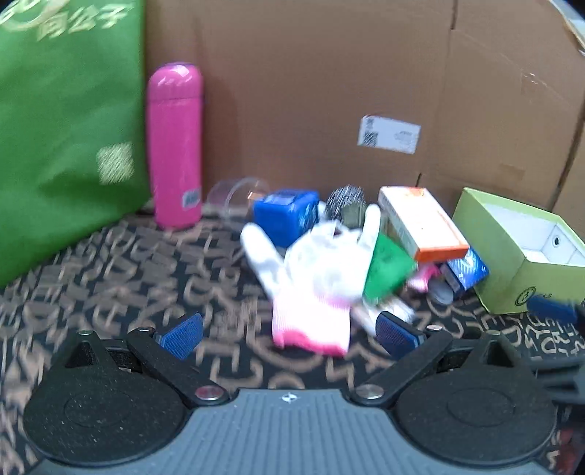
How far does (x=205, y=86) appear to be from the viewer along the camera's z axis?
281 millimetres

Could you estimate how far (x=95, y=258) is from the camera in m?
0.250

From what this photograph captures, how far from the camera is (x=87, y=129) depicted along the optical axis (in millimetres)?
219

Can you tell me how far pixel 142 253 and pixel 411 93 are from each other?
1.205 ft

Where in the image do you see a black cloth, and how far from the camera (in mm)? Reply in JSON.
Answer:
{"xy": [110, 278], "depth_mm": 235}

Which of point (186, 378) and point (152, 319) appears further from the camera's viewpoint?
point (152, 319)

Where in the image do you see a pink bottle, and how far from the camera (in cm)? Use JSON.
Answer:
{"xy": [176, 146], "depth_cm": 26.9}

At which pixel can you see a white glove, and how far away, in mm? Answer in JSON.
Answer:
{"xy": [318, 281], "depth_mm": 236}

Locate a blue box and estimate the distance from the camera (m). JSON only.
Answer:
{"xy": [287, 216], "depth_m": 0.272}

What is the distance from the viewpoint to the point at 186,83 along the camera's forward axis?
0.782 feet

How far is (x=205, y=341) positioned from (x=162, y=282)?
82mm

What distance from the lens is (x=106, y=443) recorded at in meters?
0.034

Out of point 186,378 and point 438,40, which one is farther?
point 438,40

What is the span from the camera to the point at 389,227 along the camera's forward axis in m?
0.292

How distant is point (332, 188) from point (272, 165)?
3.42 inches

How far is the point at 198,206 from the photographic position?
0.322 m

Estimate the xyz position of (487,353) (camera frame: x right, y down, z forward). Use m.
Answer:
(0.071, 0.038, 0.072)

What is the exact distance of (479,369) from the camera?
0.058m

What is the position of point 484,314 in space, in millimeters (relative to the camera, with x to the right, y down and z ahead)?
(227, 77, 248)

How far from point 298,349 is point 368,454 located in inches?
6.78

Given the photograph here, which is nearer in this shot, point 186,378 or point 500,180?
point 186,378
